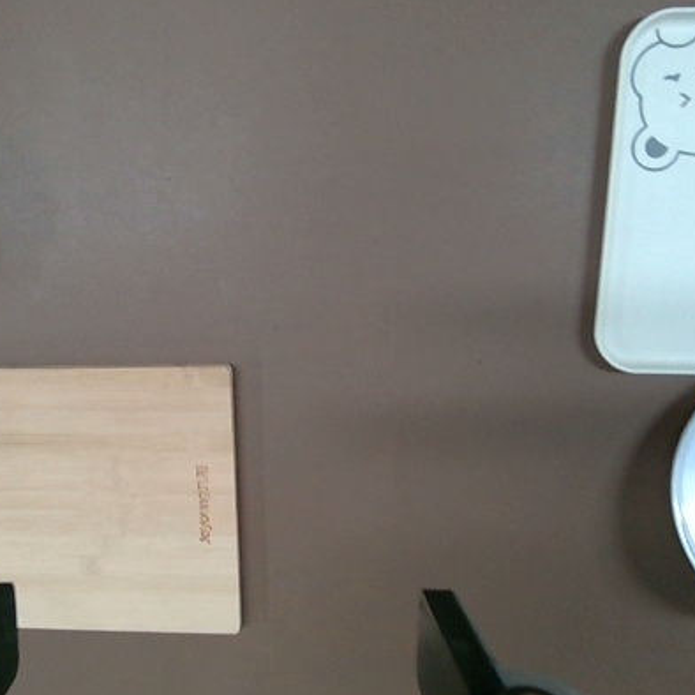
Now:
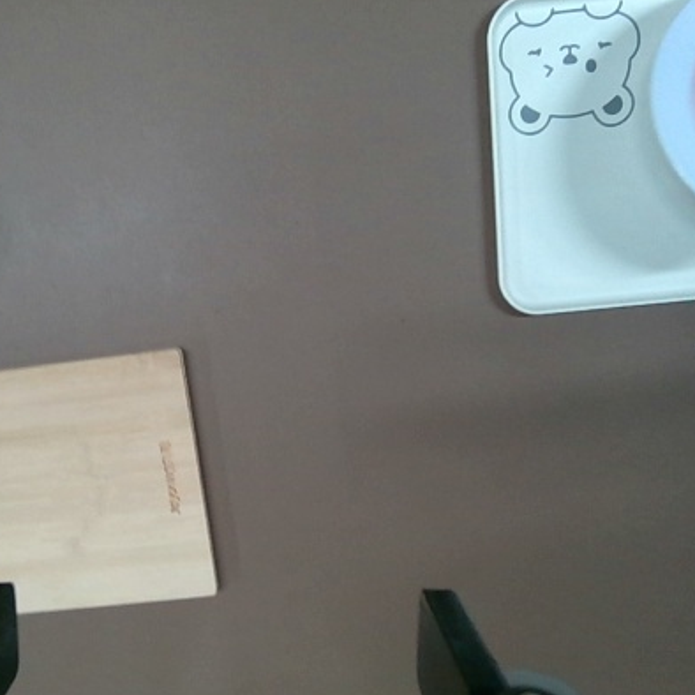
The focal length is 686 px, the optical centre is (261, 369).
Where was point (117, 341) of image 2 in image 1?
[161, 349]
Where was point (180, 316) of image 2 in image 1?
[234, 330]
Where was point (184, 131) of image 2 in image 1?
[262, 125]
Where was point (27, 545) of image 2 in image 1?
[40, 559]
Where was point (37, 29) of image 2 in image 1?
out of view
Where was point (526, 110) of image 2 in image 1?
[652, 142]
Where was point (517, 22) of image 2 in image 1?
[657, 40]
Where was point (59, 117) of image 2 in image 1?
[123, 94]
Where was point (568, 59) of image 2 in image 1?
out of view
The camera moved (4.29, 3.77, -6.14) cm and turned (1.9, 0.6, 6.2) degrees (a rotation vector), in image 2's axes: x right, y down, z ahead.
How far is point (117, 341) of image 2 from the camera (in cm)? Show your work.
Match in image 1: (161, 349)
Lens distortion: small
Corrected for the turn = (161, 349) rotated by (-1.9, -0.6, -6.2) degrees = (153, 383)
Shift in y = 383 - 341 = 42 px
Pixels from centre = 383 - 369 = 14 px
Depth = (focal length × move down - pixels from centre × move ahead) / shift = (686 × 3.77 - 14 × (-6.14)) / 42 = (2586.22 - (-85.96)) / 42 = 2672.18 / 42 = 63.6 cm
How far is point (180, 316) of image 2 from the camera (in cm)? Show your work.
Match in image 1: (234, 330)
Lens distortion: small
Corrected for the turn = (234, 330) rotated by (-1.9, -0.6, -6.2) degrees = (224, 356)
Shift in x = 224 - 180 = 44 px
Pixels from centre = 224 - 261 = -37 px
Depth = (focal length × move right - pixels from centre × move ahead) / shift = (686 × 4.29 - (-37) × (-6.14)) / 44 = (2942.94 - 227.18) / 44 = 2715.76 / 44 = 61.7 cm
